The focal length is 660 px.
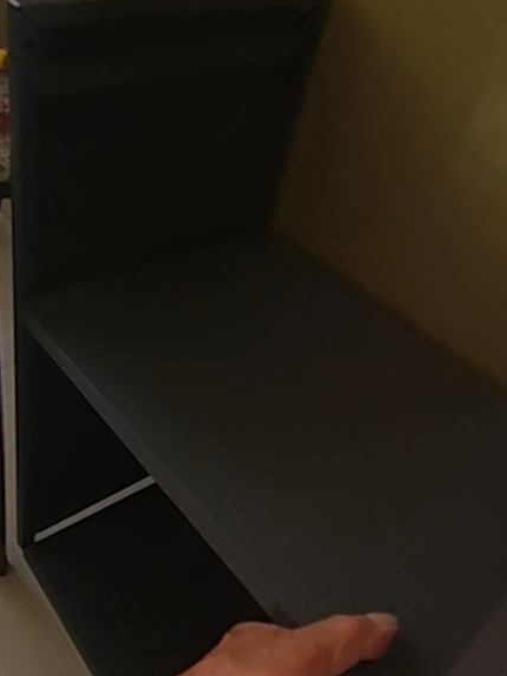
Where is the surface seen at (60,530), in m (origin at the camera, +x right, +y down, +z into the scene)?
(-0.226, 0.219, 0.732)

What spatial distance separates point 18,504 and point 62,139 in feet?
1.37

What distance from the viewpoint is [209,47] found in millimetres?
482

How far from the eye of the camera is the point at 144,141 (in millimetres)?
503

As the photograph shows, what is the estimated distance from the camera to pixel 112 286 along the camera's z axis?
574 mm

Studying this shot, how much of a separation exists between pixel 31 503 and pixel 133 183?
38.1 cm

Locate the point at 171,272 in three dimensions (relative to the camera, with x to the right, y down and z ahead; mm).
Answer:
(-82, -64, 610)

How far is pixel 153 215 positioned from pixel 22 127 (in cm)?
16.1

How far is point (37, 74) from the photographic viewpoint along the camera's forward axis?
39.7 cm

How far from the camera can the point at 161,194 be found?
1.816 feet

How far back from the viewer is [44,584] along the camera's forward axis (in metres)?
0.73

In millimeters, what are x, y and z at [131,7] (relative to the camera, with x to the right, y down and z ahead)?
(-82, -216, 414)

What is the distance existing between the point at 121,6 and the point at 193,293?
0.927 feet

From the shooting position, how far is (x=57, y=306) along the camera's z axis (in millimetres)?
537

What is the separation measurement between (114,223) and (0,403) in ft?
0.69

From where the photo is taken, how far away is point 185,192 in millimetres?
568

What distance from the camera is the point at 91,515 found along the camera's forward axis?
2.474ft

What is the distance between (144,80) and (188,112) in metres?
0.06
